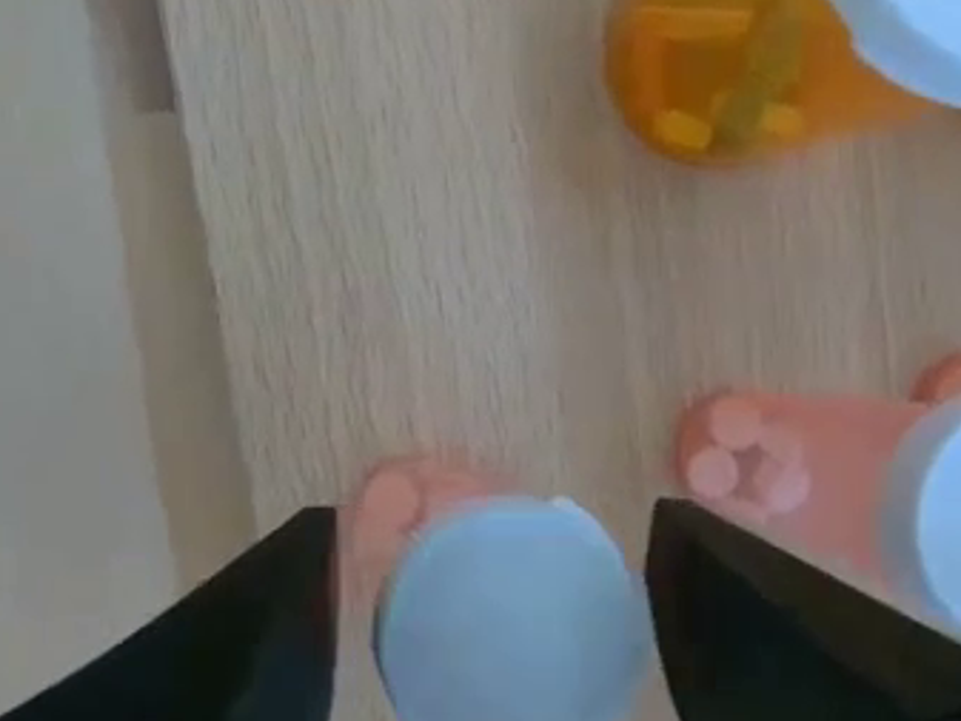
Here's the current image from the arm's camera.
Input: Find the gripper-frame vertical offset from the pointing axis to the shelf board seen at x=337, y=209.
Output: Up by 3.0 cm
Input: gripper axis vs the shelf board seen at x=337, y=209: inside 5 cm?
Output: Yes
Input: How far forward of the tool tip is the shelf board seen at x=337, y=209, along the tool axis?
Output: About 5.0 cm
